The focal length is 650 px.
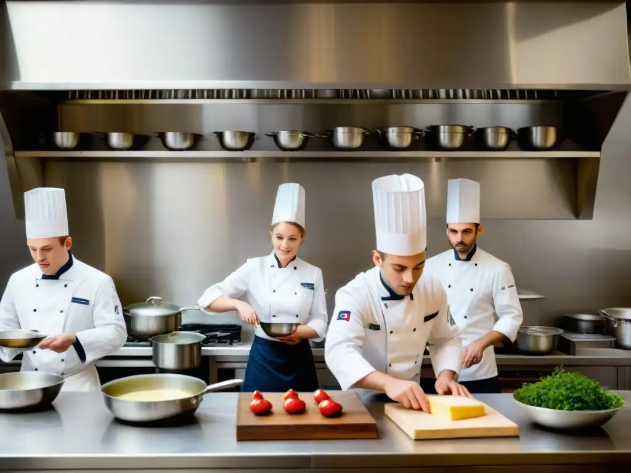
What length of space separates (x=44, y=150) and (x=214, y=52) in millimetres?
1414

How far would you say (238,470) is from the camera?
173 centimetres

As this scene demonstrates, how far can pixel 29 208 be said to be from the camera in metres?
3.04

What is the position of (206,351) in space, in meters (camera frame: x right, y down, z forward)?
(-0.63, 0.66, 3.71)

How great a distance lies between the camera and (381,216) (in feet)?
7.60

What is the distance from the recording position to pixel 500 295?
349 centimetres

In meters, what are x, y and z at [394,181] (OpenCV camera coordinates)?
(0.28, -0.20, 2.34)

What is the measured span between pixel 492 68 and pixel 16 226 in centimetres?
317

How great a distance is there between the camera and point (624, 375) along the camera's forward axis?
3730 mm

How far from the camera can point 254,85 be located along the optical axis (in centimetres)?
343

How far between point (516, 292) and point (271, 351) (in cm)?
137

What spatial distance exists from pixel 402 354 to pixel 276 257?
1298mm

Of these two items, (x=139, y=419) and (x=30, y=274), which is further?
(x=30, y=274)

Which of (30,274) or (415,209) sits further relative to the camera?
(30,274)

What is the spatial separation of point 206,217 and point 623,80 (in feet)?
8.68

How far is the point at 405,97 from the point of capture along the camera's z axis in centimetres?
423

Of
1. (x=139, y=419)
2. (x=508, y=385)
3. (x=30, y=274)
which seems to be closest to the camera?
(x=139, y=419)

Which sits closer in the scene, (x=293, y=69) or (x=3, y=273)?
(x=293, y=69)

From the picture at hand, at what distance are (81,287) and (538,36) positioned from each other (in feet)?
8.93

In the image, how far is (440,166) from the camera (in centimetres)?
431

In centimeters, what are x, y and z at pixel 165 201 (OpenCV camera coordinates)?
(-101, -24, 432)

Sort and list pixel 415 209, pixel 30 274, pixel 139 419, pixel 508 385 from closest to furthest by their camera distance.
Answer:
pixel 139 419 → pixel 415 209 → pixel 30 274 → pixel 508 385

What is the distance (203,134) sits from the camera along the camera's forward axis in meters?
4.26
